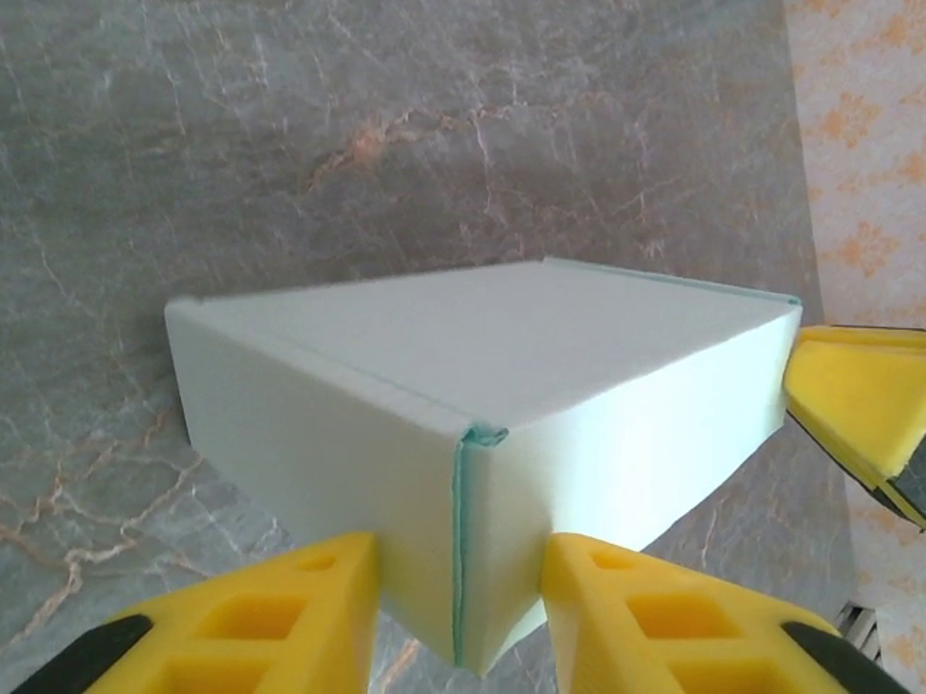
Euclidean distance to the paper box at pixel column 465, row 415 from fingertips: 2.8 cm
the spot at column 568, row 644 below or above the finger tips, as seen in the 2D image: below
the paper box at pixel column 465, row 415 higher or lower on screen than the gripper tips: higher
